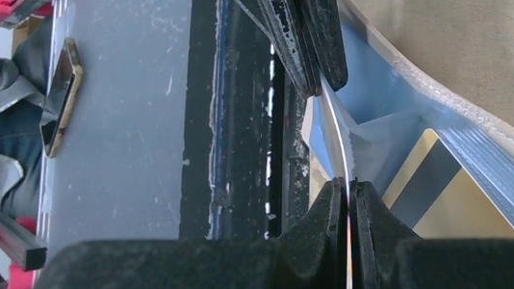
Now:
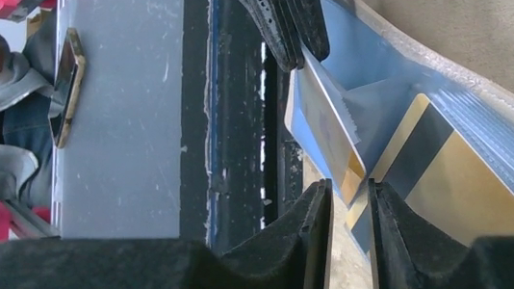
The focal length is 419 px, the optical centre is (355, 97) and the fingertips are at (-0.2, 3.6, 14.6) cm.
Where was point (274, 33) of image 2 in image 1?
[297, 62]
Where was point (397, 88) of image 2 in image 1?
[406, 120]
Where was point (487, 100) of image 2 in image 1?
[495, 138]
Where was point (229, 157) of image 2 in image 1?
[234, 171]
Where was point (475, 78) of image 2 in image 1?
[484, 115]
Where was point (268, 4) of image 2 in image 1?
[292, 35]
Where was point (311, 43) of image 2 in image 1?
[331, 73]
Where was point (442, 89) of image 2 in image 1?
[450, 126]
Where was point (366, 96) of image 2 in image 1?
[376, 130]
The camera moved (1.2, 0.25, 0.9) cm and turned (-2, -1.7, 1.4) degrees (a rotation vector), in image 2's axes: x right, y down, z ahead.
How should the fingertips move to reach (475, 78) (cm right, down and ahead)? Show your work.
Same point in image 1: (484, 115)
Lens distortion: small
Corrected for the turn = (484, 115) rotated by (2, 1.7, -1.4) degrees = (498, 97)
Parallax in x = 498 - 475 = 23 px
Pixels from centre = 498 - 355 = 143 px
Depth = (focal length · move right - pixels from centre · move ahead) / parallax = (419 · 1.2 - 143 · 0.9) / 23 = (502.8 - 128.7) / 23 = 374.1 / 23 = 16.3 cm
Right of the camera = (x - centre x) · depth / focal length = (475 - 355) · 16.3 / 419 = 4.7 cm
Down from the camera = (y - centre y) · depth / focal length = (78 - 97) · 16.3 / 419 = -0.7 cm
From the fingertips = (right, down, depth) - fingertips = (4.7, -0.7, 16.3) - (-0.2, 3.6, 14.6) = (4.9, -4.3, 1.7) cm
Between the fingers? no
